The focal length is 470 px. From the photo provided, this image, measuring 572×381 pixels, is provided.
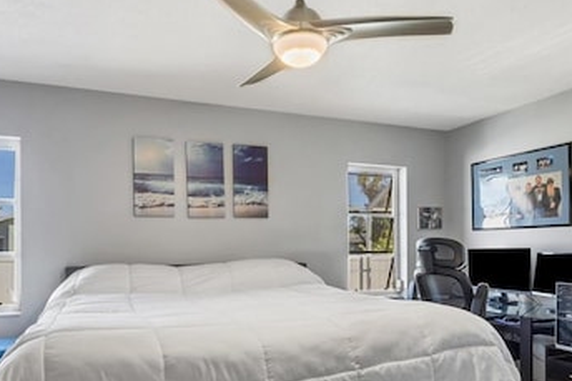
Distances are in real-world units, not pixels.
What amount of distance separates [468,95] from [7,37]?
3.34m

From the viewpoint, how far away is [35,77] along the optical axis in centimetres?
333

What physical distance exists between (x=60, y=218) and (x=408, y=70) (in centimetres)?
275

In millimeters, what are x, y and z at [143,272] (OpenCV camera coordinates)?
(-1039, 599, 3306)

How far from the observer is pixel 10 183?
339 centimetres

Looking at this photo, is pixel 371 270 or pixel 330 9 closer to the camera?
pixel 330 9

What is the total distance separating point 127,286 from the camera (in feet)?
10.4

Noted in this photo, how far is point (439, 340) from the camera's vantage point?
1925 mm

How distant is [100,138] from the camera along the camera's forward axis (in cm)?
361

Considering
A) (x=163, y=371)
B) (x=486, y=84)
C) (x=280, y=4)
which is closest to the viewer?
(x=163, y=371)

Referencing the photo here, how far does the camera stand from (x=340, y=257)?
4.46 meters

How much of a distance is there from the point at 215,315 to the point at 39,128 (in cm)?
229

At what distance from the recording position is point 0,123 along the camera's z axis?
333 cm

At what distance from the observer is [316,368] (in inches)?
65.6

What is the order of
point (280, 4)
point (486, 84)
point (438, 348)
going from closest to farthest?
point (438, 348) → point (280, 4) → point (486, 84)

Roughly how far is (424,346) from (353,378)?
1.18ft

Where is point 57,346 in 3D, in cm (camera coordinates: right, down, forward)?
(-74, 50, 142)

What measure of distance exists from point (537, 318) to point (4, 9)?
387 cm

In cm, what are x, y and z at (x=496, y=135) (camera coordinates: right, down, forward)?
(194, -49, 456)

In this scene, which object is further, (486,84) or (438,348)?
(486,84)

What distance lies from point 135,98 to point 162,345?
2.67 metres

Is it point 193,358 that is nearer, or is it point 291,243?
point 193,358

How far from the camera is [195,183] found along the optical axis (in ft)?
12.8
